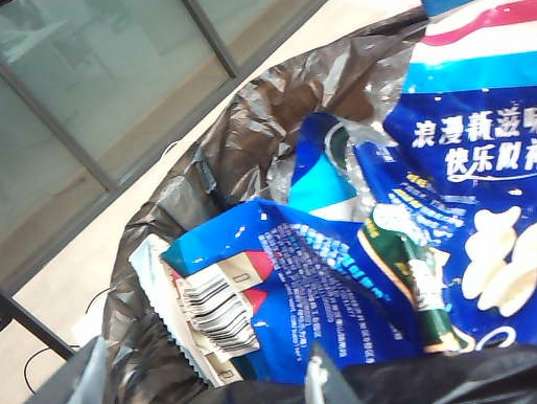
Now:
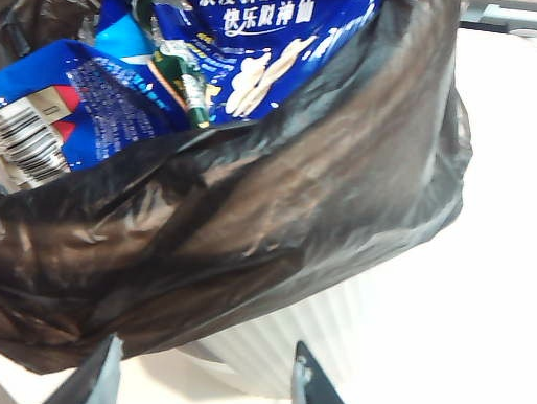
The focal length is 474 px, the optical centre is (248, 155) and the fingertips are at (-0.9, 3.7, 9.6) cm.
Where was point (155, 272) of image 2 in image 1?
out of view
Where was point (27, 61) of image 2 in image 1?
[218, 222]
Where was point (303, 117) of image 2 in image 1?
out of view
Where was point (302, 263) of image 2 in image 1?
out of view
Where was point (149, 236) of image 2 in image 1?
out of view
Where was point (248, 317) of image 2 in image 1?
out of view
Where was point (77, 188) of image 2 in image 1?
out of view
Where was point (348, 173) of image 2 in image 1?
out of view
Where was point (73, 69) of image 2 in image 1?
[266, 232]
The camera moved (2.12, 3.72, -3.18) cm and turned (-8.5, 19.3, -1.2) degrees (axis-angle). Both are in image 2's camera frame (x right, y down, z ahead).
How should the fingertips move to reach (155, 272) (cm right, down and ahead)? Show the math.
In image 1: out of view, so can't triangulate
Estimated depth ≈ 13.6 cm
Right of the camera = (x - centre x) × depth / focal length = (155 - 248) × 13.6 / 474 = -2.7 cm
Down from the camera = (y - centre y) × depth / focal length = (272 - 155) × 13.6 / 474 = 3.4 cm
Offset = (right, down, depth) - fingertips = (-2.7, 3.4, 13.6) - (-0.9, 3.7, 9.6) = (-1.8, -0.3, 4.0) cm
Between the fingers? no
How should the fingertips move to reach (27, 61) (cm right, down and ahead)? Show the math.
In image 1: (218, 222)
Lens distortion: small
With the camera's turn undone = (218, 222) rotated by (8.5, -19.3, 1.2) degrees = (48, 151)
Shift in y = 151 - 61 = 90 px
Pixels from centre = 151 - 155 = -4 px
Depth = (focal length × move down - pixels from centre × move ahead) / shift = (474 × 3.72 - (-4) × (-3.18)) / 90 = (1763.28 - 12.72) / 90 = 1750.56 / 90 = 19.5 cm
Right of the camera = (x - centre x) × depth / focal length = (27 - 248) × 19.5 / 474 = -9.1 cm
Down from the camera = (y - centre y) × depth / focal length = (61 - 155) × 19.5 / 474 = -3.9 cm
Offset = (right, down, depth) - fingertips = (-9.1, -3.9, 19.5) - (-0.9, 3.7, 9.6) = (-8.2, -7.6, 9.9) cm
Between the fingers? no
